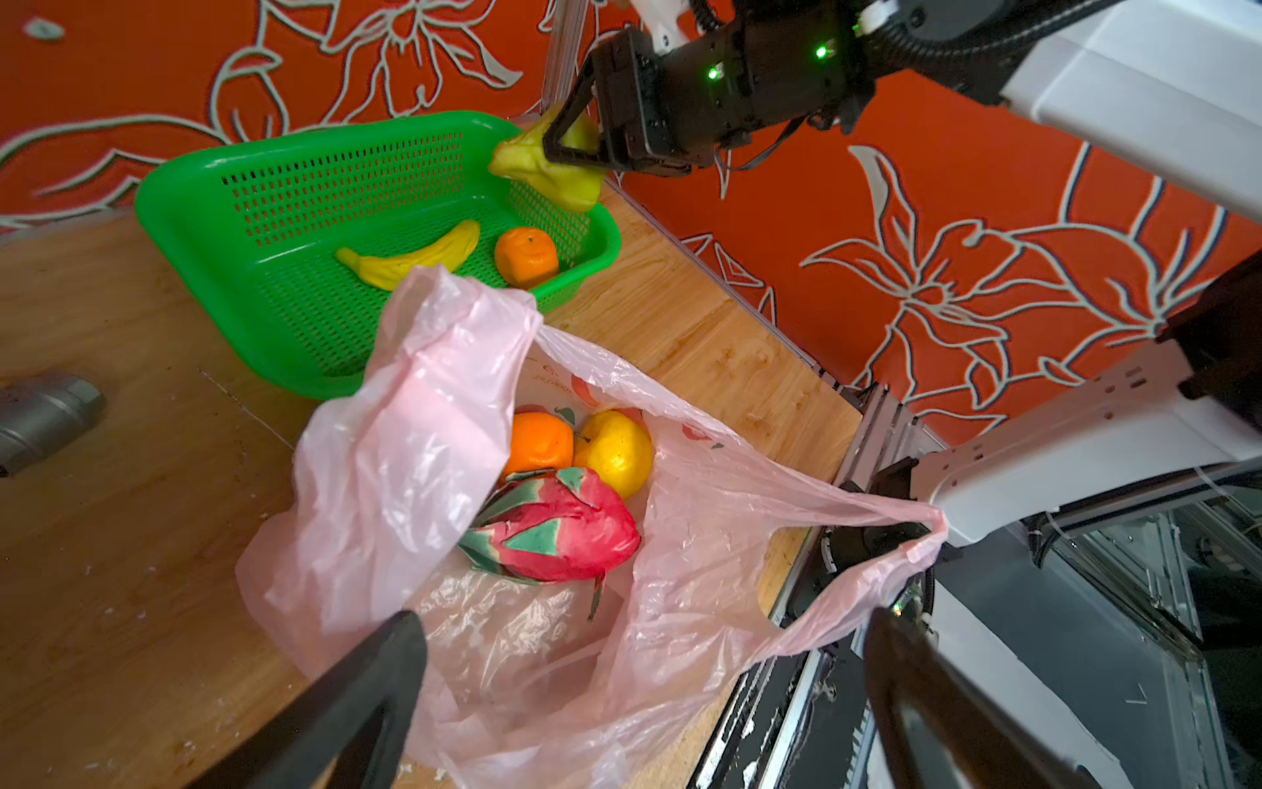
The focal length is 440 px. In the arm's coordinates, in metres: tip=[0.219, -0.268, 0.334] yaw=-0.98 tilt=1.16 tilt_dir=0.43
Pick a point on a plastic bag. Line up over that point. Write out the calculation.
Plastic bag: at (528, 664)
Going straight down, the gripper lands at: (493, 715)
Offset right in the picture ≈ 0.021 m
Offset up in the picture ≈ 0.031 m
Picture right, in the arm's axes = (cos(yaw), sin(yaw)) = (cos(-0.98), sin(-0.98)) = (0.557, -0.830)
Picture up, in the arm's axes = (-sin(yaw), cos(yaw)) = (0.830, 0.557)
Move = offset right × picture right + offset up × picture up = 0.021 × (0.557, -0.830) + 0.031 × (0.830, 0.557) = (0.037, 0.000) m
Goal = tip + move = (0.219, -0.268) + (0.037, 0.000) = (0.256, -0.268) m
Length of the move = √(0.037² + 0.000²) = 0.037 m
Lined up to begin with (within 0.02 m)? 0.037 ≥ 0.02, so no
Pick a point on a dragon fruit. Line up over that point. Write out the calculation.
Dragon fruit: at (554, 527)
Going straight down, the gripper lands at: (493, 715)
Offset right in the picture ≈ 0.018 m
Offset up in the picture ≈ 0.107 m
Picture right, in the arm's axes = (cos(yaw), sin(yaw)) = (cos(-0.98), sin(-0.98)) = (0.557, -0.830)
Picture up, in the arm's axes = (-sin(yaw), cos(yaw)) = (0.830, 0.557)
Move = offset right × picture right + offset up × picture up = 0.018 × (0.557, -0.830) + 0.107 × (0.830, 0.557) = (0.099, 0.045) m
Goal = tip + move = (0.219, -0.268) + (0.099, 0.045) = (0.318, -0.223) m
Length of the move = √(0.099² + 0.045²) = 0.109 m
Lined up to begin with (within 0.02 m)? 0.109 ≥ 0.02, so no
